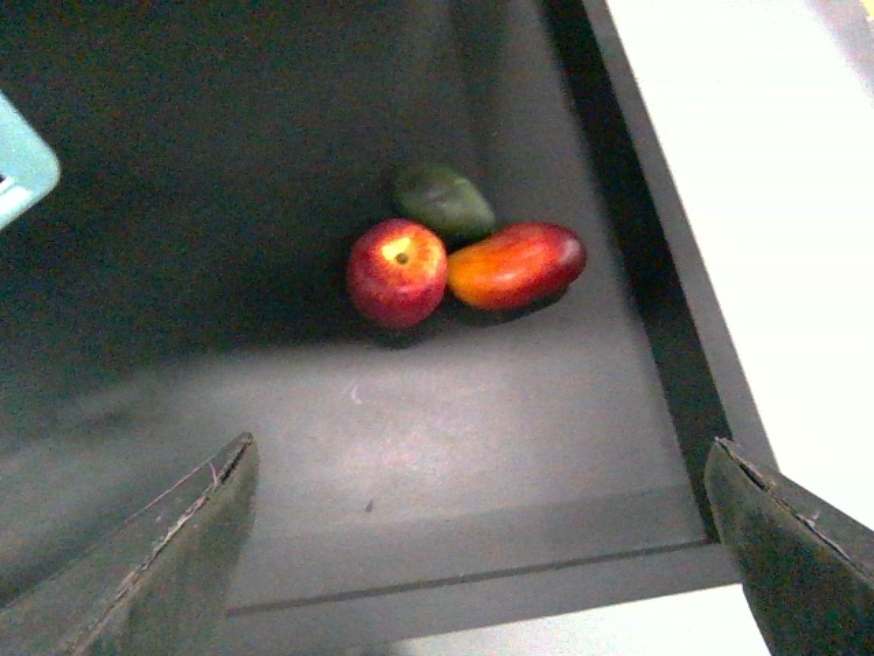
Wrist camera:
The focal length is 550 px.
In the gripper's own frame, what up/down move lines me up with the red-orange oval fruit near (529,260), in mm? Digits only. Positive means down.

94

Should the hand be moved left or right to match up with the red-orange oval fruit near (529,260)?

right

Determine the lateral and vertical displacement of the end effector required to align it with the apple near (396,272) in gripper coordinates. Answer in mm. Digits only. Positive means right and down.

(-38, 89)

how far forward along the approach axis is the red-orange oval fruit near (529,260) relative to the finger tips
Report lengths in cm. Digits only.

32.3

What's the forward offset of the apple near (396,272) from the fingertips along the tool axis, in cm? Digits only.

28.8

